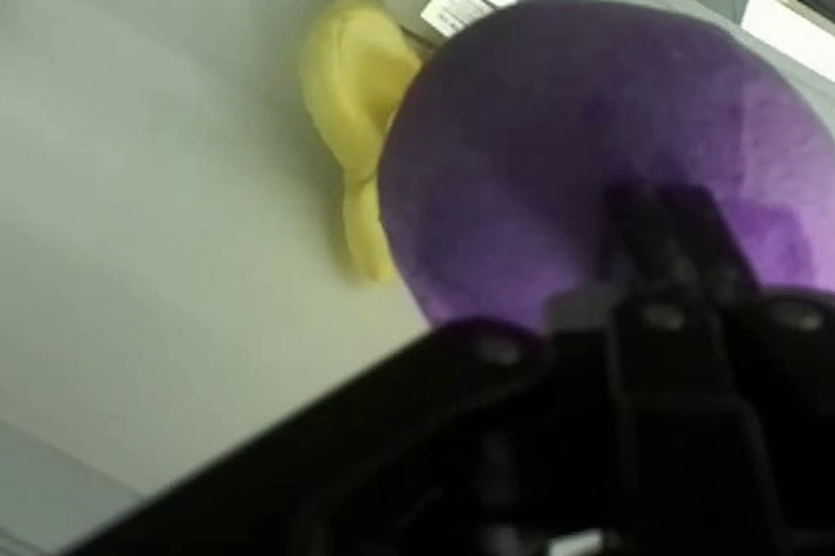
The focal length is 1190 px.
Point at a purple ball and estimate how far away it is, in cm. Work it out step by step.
Position in the image: (584, 94)
Edge pixels: (378, 177), (832, 140)
Span in the image = sqrt((832 - 378)^2 + (177 - 140)^2) = 456 px
Real span ≈ 6.9 cm
Distance = focal length * real span / span in the image = 1190 * 6.9 / 456 = 18.0 cm
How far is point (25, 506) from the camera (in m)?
0.20
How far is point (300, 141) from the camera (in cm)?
56.8
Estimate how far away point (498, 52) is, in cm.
18.4
